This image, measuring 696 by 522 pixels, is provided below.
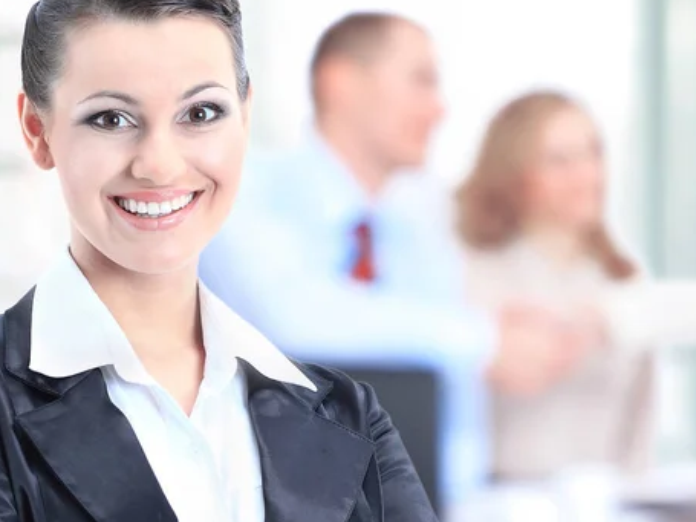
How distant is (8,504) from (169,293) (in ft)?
0.83

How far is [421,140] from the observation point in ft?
21.0

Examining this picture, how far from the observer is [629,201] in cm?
654

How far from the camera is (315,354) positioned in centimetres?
610

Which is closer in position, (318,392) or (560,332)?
(318,392)

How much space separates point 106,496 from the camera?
142cm

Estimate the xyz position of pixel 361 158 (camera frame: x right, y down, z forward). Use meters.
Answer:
(0.04, -0.28, 6.36)

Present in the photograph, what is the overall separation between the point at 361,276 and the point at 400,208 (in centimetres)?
23

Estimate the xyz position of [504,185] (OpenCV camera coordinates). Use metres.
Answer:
(0.43, -0.21, 6.39)

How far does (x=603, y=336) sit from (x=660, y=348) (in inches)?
7.0

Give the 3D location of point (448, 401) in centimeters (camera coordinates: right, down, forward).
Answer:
(27, 38, 622)

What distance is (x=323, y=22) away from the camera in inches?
255

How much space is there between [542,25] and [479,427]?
1.13 m

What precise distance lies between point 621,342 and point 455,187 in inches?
24.6

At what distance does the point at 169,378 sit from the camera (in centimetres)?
160

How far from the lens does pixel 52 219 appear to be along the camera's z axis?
6503 mm

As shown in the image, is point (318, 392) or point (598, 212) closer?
point (318, 392)

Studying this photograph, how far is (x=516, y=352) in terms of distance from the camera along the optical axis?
20.6 ft

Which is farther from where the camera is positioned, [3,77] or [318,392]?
[3,77]

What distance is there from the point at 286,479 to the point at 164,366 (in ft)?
0.40

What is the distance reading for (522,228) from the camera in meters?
6.39
